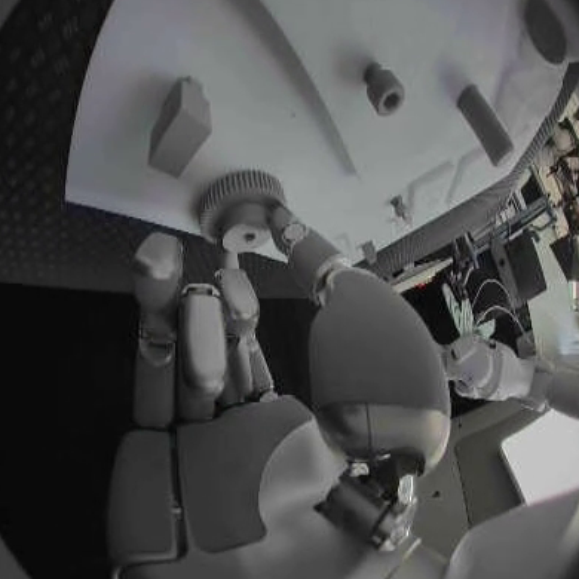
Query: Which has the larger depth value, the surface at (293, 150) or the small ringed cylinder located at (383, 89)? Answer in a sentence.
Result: As for the surface at (293, 150) and the small ringed cylinder located at (383, 89), the farther away is the surface at (293, 150).
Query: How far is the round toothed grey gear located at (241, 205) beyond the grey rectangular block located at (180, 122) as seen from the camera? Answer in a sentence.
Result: The round toothed grey gear located at (241, 205) is more remote from the camera than the grey rectangular block located at (180, 122) by 2.6 inches.
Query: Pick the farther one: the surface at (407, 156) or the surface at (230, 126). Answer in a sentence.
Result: For the surface at (407, 156) versus the surface at (230, 126), the deeper object is the surface at (407, 156).
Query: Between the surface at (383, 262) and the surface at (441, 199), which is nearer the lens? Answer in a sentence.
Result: The nearer to the camera, of the surface at (441, 199) and the surface at (383, 262), is the surface at (441, 199).
